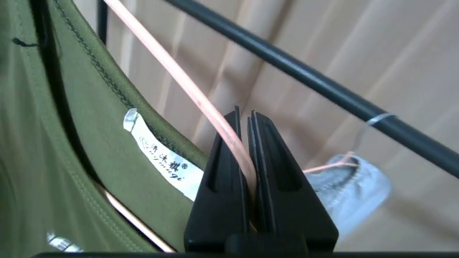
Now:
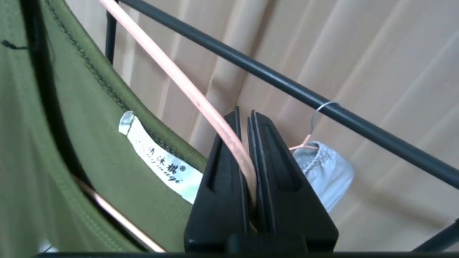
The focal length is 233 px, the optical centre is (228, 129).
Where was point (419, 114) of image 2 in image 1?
out of view
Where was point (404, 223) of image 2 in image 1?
[436, 239]
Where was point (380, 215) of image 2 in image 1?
[408, 229]
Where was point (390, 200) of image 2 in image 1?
[423, 214]
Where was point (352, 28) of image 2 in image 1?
[408, 10]
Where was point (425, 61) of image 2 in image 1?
out of view
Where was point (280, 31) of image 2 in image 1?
[310, 13]
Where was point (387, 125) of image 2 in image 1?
[435, 132]
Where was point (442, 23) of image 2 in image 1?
out of view
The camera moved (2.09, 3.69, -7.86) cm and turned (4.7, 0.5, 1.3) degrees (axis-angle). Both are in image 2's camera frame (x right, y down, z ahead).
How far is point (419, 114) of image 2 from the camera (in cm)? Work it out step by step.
Same point in image 1: out of view, so can't triangulate
Estimated depth ≈ 42.4 cm
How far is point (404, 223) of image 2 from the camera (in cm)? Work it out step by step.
Same point in image 1: (436, 239)
Lens distortion: small
With the camera's turn undone = (436, 239) rotated by (-4.7, -0.5, -1.3) degrees = (444, 257)
Parallax in x = 444 - 404 = 40 px
Pixels from centre = 444 - 228 = 216 px
Depth = (focal length · move right - pixels from centre · move ahead) / parallax = (233 · 2.09 - 216 · (-7.86)) / 40 = (486.97 - (-1697.76)) / 40 = 2184.73 / 40 = 54.6 cm
